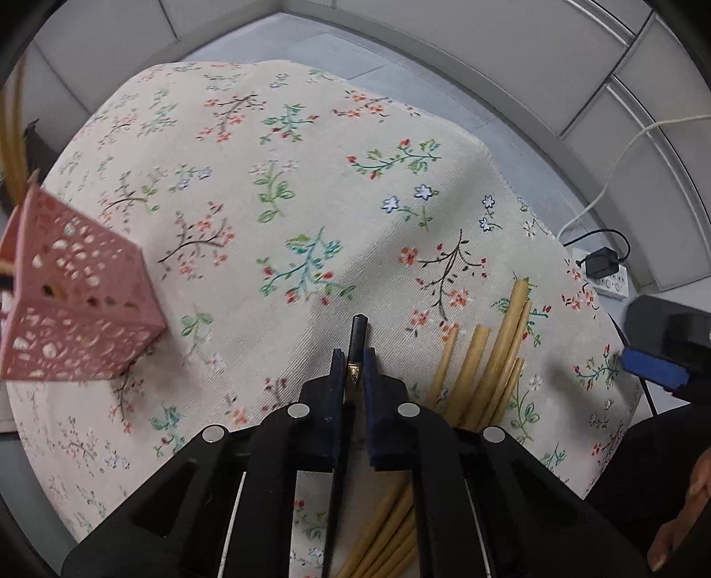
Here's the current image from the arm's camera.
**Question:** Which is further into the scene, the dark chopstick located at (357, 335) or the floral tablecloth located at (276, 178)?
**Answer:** The farther one is the floral tablecloth.

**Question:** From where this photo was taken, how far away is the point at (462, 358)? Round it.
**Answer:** Depth: 13 centimetres.

